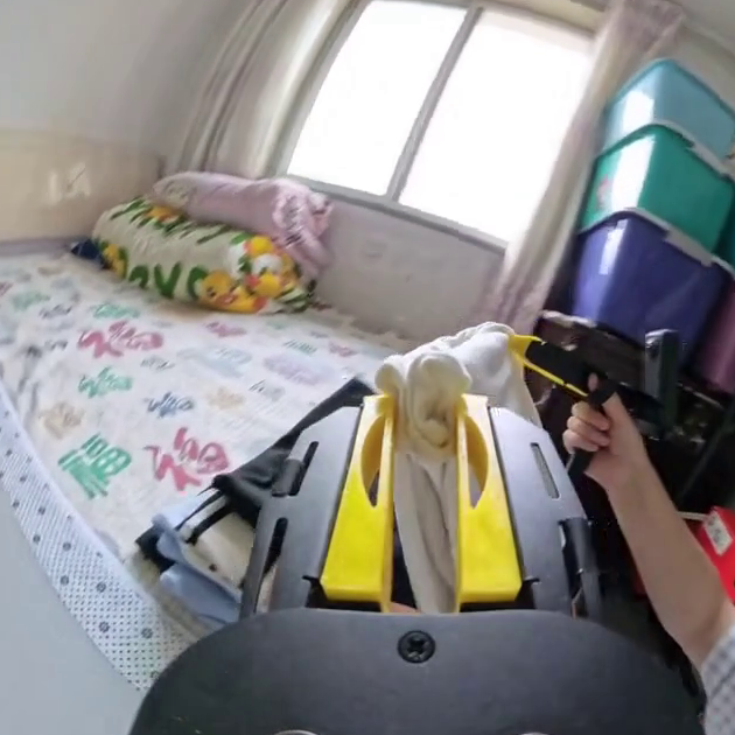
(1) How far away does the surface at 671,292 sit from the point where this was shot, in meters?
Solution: roughly 0.79 m
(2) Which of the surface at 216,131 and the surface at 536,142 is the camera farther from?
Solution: the surface at 216,131
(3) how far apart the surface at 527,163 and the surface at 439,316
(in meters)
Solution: roughly 1.12 m
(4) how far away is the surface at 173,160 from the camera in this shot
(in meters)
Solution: roughly 2.02 m
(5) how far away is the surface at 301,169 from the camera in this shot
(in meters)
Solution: roughly 2.14 m
